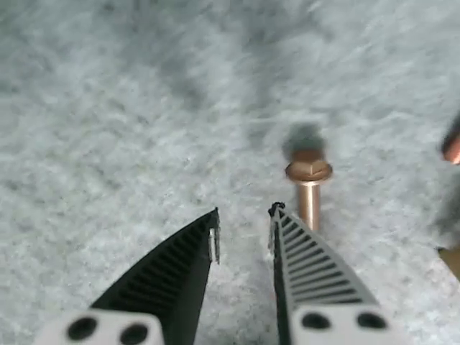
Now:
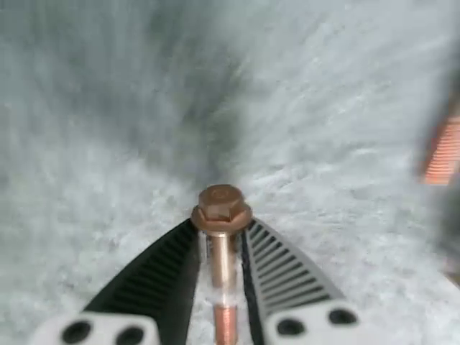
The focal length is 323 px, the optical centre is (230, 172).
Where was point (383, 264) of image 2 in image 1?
[384, 229]
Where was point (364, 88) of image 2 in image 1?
[419, 53]
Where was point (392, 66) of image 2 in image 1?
[451, 38]
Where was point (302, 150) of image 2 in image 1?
[344, 100]
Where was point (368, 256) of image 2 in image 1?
[373, 219]
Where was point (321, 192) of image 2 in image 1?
[350, 146]
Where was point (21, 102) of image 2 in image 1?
out of view
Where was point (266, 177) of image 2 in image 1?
[303, 118]
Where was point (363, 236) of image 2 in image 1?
[374, 198]
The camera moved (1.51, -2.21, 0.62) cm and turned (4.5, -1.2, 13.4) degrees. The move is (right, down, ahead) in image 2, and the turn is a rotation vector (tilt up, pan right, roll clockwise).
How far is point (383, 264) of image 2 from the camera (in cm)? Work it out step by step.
Match in image 1: (384, 229)
Lens distortion: small
Corrected for the turn = (384, 229) rotated by (-4.5, 1.2, -13.4) degrees = (407, 217)
Shift in y = 217 - 264 = -47 px
Pixels from centre = 217 - 172 = 45 px
Depth = (focal length × move down - pixels from centre × move ahead) / shift = (323 × (-2.21) - 45 × 0.62) / (-47) = (-713.83 - 27.9) / (-47) = -741.73 / (-47) = 15.8 cm
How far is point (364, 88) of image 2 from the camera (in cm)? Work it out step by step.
Match in image 1: (419, 53)
Lens distortion: small
Corrected for the turn = (419, 53) rotated by (-4.5, 1.2, -13.4) degrees = (393, 40)
Shift in y = 40 - 88 = -48 px
Pixels from centre = 40 - 172 = -132 px
Depth = (focal length × move down - pixels from centre × move ahead) / shift = (323 × (-2.21) - (-132) × 0.62) / (-48) = (-713.83 - (-81.84)) / (-48) = -631.99 / (-48) = 13.2 cm
